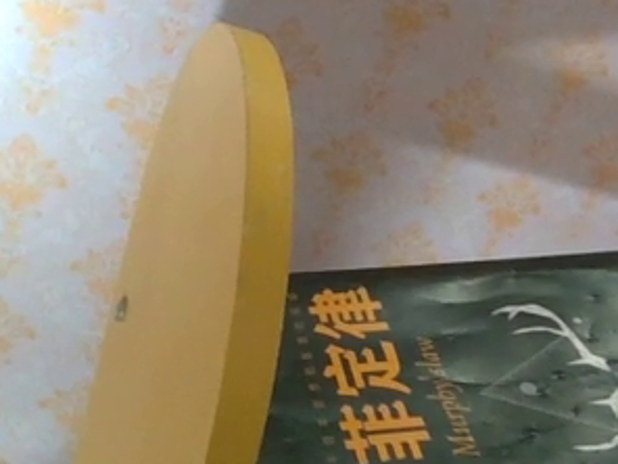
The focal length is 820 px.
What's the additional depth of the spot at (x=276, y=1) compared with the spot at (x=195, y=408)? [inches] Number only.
13.1
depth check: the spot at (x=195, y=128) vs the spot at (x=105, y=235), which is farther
spot at (x=105, y=235)
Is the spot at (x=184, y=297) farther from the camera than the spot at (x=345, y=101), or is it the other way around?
spot at (x=345, y=101)
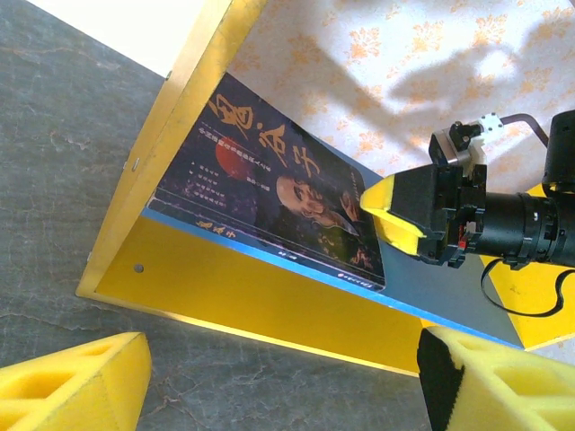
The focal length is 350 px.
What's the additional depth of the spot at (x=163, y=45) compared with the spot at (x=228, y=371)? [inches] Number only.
7.1
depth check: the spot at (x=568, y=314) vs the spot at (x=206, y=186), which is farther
spot at (x=568, y=314)
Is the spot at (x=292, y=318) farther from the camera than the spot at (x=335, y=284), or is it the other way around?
spot at (x=292, y=318)
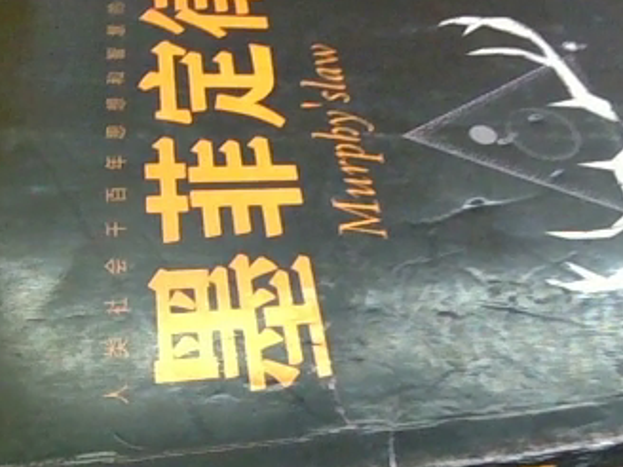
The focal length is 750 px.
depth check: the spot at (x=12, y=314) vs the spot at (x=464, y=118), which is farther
spot at (x=464, y=118)
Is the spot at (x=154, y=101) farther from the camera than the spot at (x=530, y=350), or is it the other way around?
spot at (x=154, y=101)
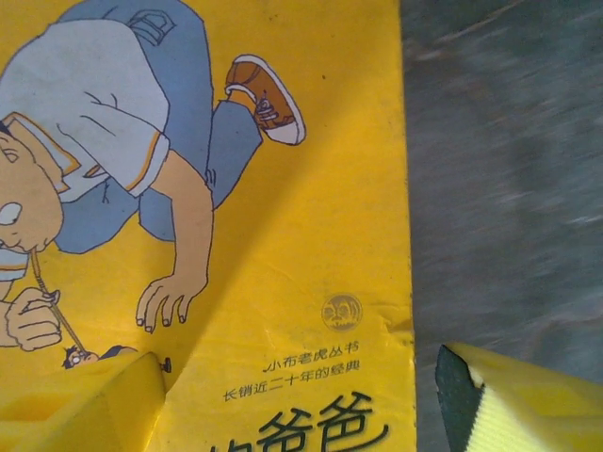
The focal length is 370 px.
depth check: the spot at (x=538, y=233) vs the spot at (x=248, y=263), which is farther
spot at (x=538, y=233)
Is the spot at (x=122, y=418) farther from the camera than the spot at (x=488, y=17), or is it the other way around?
spot at (x=488, y=17)
